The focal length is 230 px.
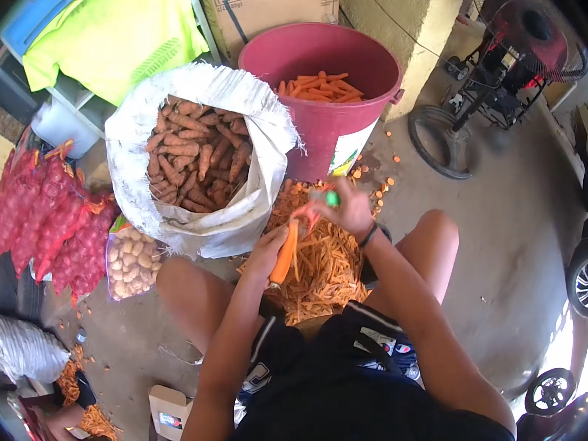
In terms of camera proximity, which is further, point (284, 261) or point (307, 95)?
point (307, 95)

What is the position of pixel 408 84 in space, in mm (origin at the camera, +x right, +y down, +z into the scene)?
(533, -629, 812)

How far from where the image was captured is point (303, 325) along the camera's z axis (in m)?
0.54

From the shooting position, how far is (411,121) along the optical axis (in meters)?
1.08

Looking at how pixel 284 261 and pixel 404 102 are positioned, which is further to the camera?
pixel 404 102

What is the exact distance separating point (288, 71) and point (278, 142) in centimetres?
41.7

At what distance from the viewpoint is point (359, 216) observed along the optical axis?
427 mm

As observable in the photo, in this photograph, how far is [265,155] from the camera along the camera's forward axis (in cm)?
48.8

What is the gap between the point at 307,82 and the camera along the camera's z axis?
770 millimetres

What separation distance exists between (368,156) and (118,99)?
1.14 meters

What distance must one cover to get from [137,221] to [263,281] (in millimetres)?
352

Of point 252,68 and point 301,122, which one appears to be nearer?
point 301,122

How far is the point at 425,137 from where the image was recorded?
104.7cm

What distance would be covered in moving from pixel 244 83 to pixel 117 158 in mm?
354

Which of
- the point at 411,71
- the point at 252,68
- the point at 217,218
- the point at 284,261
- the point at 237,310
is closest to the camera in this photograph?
the point at 237,310

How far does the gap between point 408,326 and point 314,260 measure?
0.37m

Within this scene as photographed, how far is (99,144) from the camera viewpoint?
2.134ft

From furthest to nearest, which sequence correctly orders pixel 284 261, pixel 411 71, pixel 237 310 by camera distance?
pixel 411 71
pixel 284 261
pixel 237 310

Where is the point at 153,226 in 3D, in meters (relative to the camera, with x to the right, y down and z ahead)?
(-0.342, 0.012, 0.479)

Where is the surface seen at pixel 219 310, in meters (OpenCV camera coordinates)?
(-0.153, 0.185, 0.423)

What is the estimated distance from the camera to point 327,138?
59.4 centimetres

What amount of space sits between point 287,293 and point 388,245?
45.9cm

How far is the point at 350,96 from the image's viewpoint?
2.437ft
